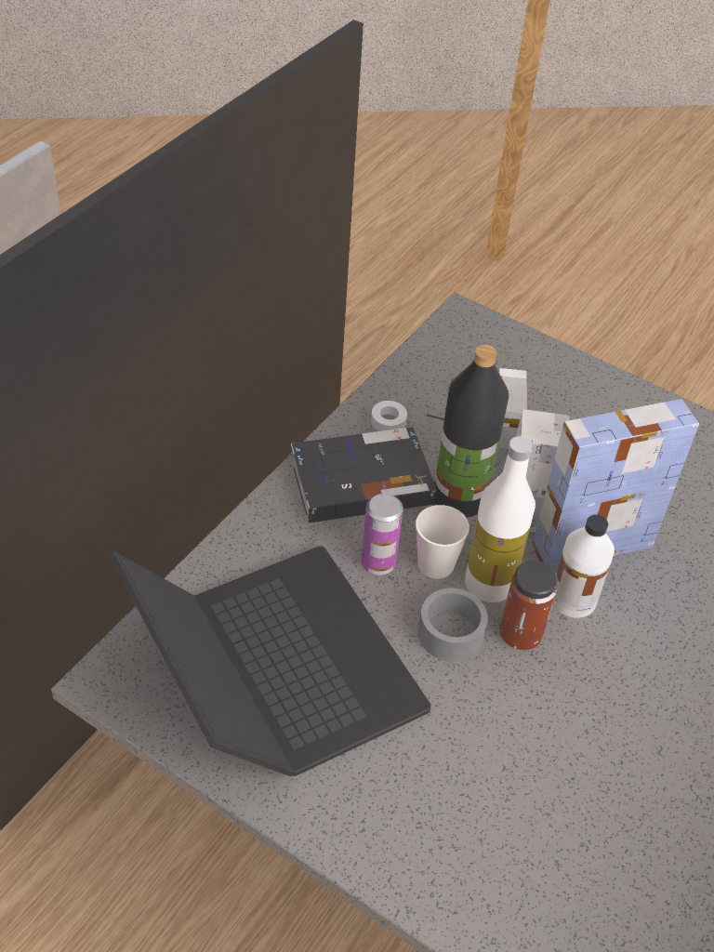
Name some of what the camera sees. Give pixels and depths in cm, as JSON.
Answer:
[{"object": "bottle", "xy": [583, 568], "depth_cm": 169.0}]

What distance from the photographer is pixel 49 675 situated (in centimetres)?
214.0

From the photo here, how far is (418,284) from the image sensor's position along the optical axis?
11.196 feet

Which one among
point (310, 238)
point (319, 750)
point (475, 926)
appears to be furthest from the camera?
point (310, 238)

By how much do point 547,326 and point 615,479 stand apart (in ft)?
5.485

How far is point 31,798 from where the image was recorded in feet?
7.539

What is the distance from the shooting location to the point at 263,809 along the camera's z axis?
1543 millimetres

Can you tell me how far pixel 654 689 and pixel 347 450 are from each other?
1.975 ft

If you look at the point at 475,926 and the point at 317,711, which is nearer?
the point at 475,926

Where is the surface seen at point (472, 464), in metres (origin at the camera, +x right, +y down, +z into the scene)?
(0.174, -0.017, 1.800)

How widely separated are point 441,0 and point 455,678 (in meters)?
2.719

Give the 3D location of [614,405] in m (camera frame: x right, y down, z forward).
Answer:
(0.448, -0.122, 2.083)

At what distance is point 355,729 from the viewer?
5.299 feet

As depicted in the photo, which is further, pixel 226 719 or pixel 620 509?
pixel 620 509

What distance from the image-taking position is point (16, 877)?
2.196m

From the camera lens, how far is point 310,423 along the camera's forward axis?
2.609 meters

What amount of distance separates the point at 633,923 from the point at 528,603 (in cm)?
42.4

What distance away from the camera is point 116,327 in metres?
1.824
